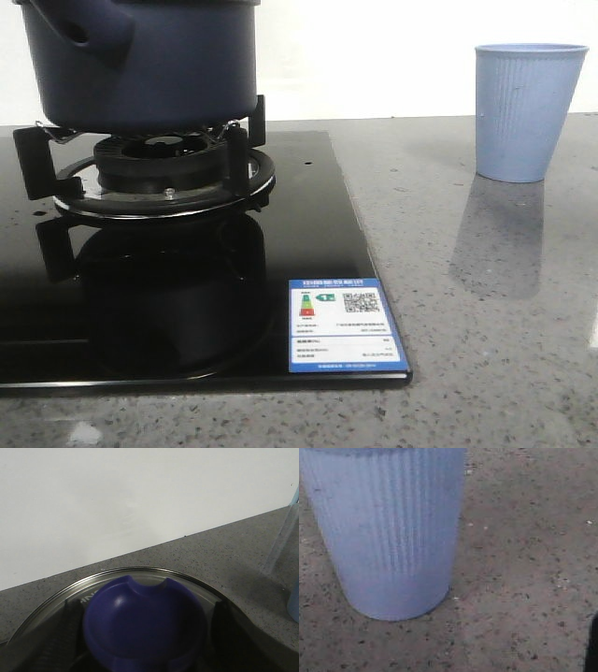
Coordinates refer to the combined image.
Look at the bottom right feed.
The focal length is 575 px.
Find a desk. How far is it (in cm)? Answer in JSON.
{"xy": [586, 521], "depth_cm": 32.8}
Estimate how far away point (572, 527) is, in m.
0.32
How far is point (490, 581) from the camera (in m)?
0.29
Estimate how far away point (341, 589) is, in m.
0.29
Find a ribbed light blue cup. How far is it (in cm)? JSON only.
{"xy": [380, 486], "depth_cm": 21.5}
